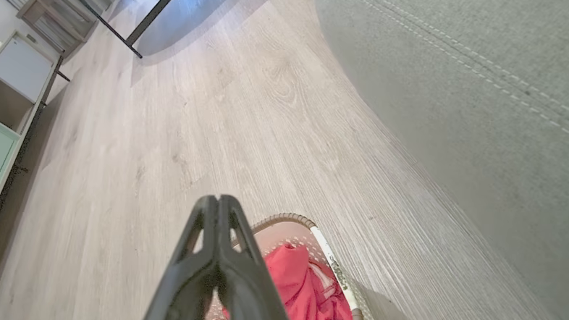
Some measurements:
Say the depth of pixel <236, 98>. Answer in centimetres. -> approximately 103.5 cm
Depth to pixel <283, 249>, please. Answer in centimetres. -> approximately 51.8 cm
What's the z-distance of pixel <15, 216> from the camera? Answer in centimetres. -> approximately 160.5 cm
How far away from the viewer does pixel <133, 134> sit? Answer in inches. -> approximately 51.9 in
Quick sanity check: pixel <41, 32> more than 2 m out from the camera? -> yep
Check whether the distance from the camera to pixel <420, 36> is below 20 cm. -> nope
